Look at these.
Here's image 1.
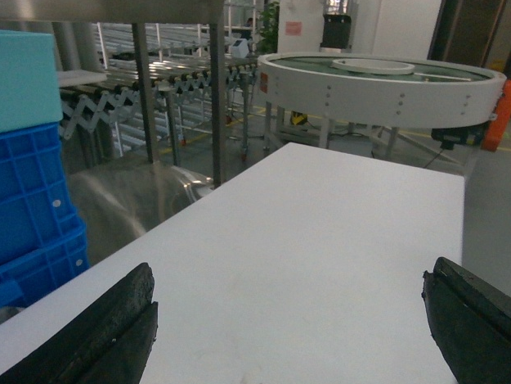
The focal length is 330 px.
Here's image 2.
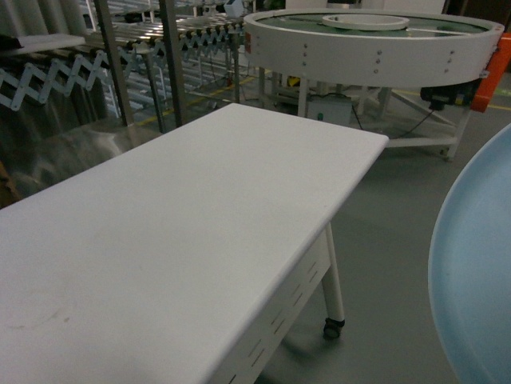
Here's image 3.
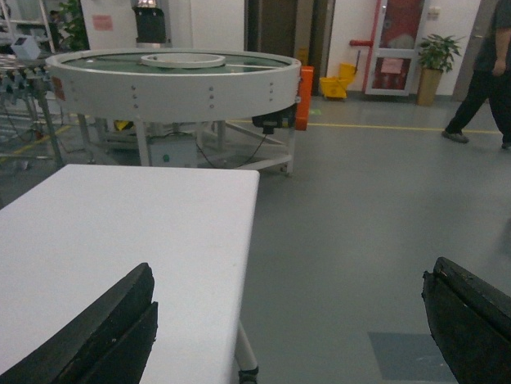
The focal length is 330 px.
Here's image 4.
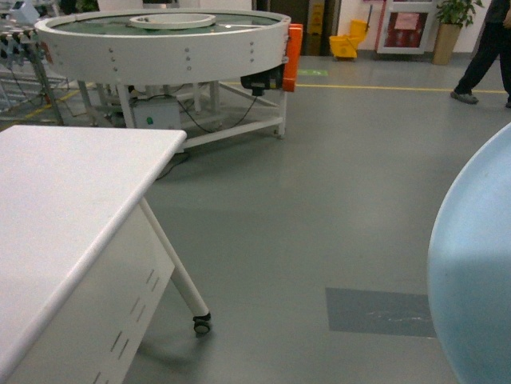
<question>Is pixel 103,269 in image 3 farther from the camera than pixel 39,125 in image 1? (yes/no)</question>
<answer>Yes</answer>
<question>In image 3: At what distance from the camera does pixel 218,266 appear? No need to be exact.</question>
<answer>About 505 mm</answer>
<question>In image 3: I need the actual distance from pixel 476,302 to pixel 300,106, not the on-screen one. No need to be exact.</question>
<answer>About 2311 mm</answer>
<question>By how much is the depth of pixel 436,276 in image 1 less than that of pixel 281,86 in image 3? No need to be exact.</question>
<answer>1908 mm</answer>
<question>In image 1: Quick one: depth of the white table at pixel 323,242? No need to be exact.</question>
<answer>About 577 mm</answer>
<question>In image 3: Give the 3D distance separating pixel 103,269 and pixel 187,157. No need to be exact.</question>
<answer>About 1456 mm</answer>
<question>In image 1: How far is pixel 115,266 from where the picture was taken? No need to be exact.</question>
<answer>About 502 mm</answer>
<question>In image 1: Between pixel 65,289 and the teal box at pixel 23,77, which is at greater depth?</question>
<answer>Pixel 65,289</answer>
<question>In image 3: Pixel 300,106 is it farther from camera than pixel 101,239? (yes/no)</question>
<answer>Yes</answer>
